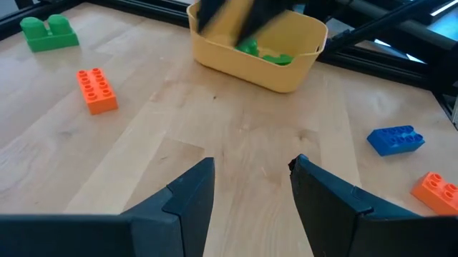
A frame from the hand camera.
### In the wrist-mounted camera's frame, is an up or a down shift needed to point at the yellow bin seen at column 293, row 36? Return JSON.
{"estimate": "up"}

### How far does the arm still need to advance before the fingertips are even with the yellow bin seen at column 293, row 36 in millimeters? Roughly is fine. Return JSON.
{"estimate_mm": 327}

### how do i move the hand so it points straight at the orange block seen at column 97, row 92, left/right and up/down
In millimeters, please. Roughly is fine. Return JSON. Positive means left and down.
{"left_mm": 173, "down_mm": -4}

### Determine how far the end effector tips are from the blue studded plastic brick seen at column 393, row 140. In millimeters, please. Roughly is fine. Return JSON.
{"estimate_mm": 279}

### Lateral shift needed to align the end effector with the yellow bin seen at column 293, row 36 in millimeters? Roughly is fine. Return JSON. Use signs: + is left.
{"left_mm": -95}

